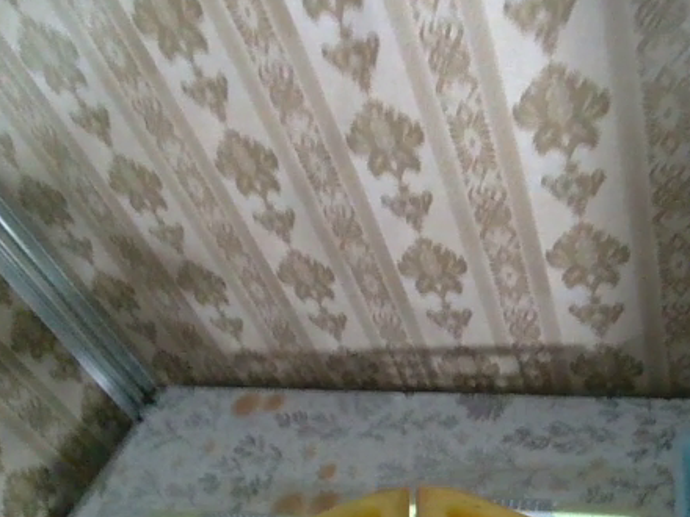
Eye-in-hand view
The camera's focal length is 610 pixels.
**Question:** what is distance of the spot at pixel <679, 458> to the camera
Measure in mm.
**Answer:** 405 mm.

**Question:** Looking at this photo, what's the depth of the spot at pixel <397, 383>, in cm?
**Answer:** Around 69.4 cm.

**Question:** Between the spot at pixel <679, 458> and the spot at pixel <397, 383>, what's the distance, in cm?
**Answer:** Roughly 33.8 cm.

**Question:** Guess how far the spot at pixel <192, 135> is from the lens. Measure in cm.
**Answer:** Estimated at 57.6 cm.

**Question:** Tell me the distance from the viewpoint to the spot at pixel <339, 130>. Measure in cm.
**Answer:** Maybe 51.2 cm.

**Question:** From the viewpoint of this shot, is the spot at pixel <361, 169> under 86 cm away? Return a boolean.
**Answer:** True

